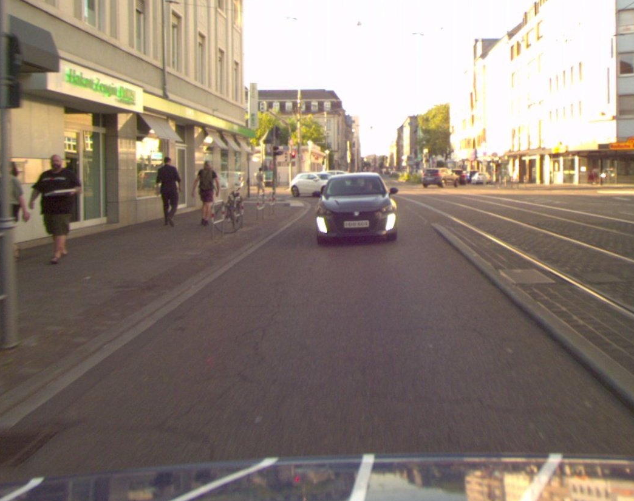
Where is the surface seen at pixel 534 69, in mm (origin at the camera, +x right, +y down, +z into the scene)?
(22196, -18273, 52468)

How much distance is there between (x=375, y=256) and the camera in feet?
34.3

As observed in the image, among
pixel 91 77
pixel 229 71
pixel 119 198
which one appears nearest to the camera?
pixel 91 77

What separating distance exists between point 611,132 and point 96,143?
3586 centimetres

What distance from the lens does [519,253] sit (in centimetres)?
996

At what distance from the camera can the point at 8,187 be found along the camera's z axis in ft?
30.4

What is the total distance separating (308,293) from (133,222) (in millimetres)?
9659

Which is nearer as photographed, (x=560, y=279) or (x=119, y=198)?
(x=560, y=279)

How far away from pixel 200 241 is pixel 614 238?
367 inches

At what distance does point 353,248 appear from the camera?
11689 mm

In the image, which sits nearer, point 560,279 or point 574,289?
point 574,289

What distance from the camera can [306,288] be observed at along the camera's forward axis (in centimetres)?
804

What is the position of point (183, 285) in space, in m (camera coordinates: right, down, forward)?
(-1.96, 0.48, 8.64)

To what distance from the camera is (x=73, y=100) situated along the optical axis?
11.3 meters

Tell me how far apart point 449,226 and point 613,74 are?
3095 centimetres

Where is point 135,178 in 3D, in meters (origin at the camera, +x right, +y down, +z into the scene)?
(-5.03, -2.09, 15.97)

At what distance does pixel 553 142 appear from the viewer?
1850 inches

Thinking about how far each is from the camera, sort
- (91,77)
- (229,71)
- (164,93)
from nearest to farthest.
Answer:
(91,77) < (164,93) < (229,71)

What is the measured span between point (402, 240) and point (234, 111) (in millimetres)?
16916

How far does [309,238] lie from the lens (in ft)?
45.0

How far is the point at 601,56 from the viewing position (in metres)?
37.4

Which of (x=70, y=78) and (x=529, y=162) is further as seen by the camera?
(x=529, y=162)

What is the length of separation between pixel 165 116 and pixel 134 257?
24.4ft
